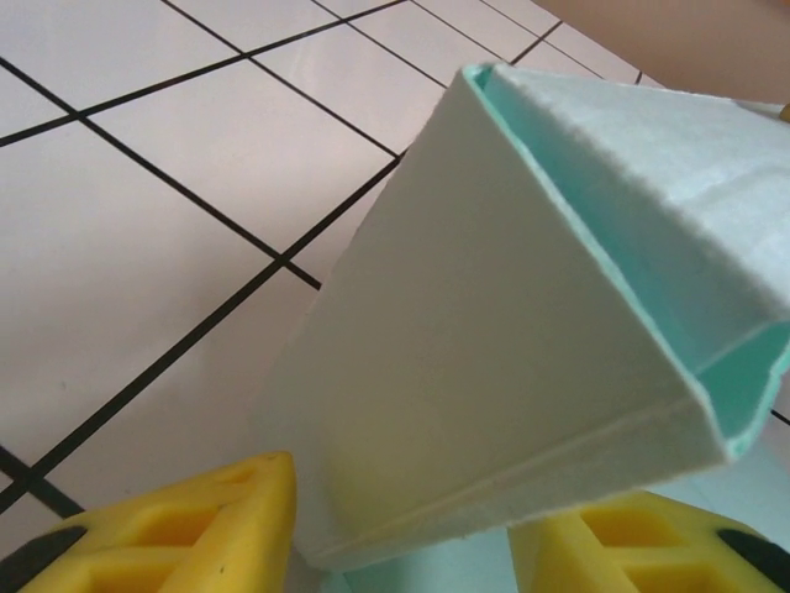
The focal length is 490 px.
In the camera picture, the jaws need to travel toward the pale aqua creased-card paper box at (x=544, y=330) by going up.
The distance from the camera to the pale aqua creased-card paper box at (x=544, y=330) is 48 millimetres.
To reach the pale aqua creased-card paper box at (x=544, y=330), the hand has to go right.
